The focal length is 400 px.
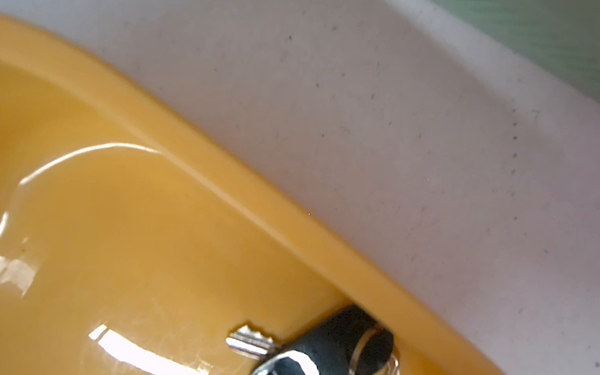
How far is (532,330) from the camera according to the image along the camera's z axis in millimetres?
129

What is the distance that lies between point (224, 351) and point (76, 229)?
0.054m

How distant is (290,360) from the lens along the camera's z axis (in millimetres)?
120

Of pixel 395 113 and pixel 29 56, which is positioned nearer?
pixel 29 56

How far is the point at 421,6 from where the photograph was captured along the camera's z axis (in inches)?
4.64

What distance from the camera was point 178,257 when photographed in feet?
0.409

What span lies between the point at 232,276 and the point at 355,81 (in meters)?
0.067

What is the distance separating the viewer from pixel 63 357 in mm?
128

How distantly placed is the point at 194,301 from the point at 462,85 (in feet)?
0.337

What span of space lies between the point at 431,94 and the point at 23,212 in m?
0.122

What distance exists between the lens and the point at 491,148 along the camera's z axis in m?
0.122

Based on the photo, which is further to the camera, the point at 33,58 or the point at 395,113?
the point at 395,113

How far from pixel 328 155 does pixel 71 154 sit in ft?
0.238

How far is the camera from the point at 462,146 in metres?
0.122

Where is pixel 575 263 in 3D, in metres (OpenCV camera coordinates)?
(0.093, 0.024, 0.125)

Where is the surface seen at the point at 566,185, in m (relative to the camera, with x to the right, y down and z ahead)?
(0.088, -0.001, 0.123)

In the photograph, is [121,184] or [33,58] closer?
[33,58]

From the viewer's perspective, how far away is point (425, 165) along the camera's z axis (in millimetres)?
123

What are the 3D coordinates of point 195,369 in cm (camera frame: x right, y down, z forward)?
(-3.1, 5.2, 12.8)

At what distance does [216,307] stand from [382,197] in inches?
2.35

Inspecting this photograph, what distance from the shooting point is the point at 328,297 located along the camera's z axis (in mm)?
125
